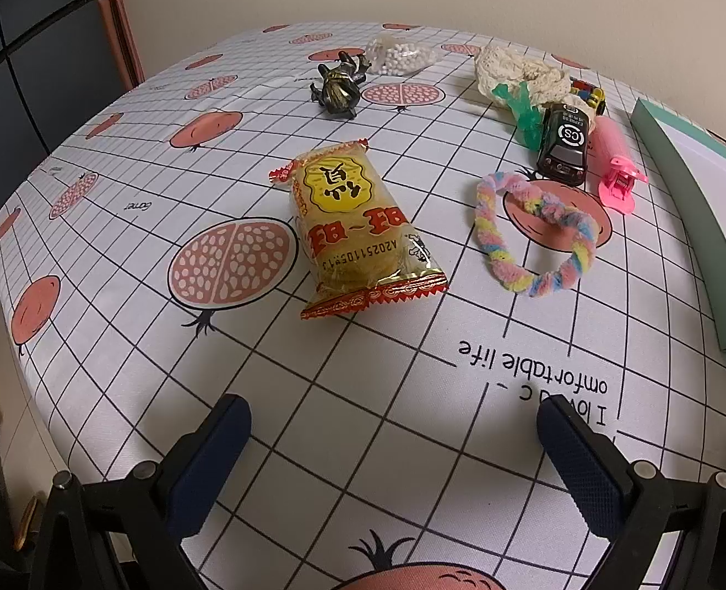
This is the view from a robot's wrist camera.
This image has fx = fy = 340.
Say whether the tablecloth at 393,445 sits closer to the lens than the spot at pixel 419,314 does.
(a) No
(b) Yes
b
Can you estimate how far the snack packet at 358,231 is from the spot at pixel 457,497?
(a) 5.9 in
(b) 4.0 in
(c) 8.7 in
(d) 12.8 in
b
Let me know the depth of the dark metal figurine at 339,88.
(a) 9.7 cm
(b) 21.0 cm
b
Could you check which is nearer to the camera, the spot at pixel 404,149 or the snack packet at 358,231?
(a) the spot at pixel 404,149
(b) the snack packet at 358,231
b
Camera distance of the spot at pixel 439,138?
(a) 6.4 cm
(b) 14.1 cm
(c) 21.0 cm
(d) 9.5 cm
c
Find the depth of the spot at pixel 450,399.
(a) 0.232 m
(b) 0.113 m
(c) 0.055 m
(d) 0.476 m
b
